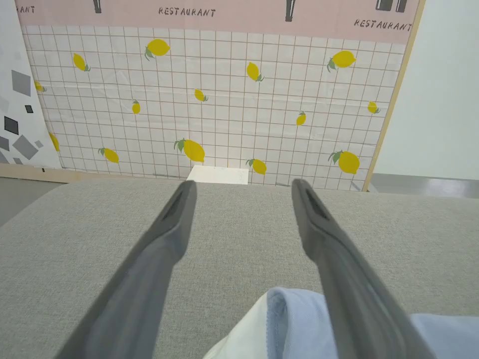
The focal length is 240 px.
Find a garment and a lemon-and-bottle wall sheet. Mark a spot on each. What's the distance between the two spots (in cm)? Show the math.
Garment: at (283, 330), depth ≈ 20.5 cm
Lemon-and-bottle wall sheet: at (141, 106), depth ≈ 87.3 cm
Offset in the image plane ≈ 52.5 cm
Depth offset = 87.3 − 20.5 = 66.8 cm
Distance = √(offset in the image plane² + depth offset²) = √(52.5² + 66.8²) = 85.0 cm
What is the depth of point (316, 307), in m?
0.20
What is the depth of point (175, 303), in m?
0.23
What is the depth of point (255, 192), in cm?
42.1
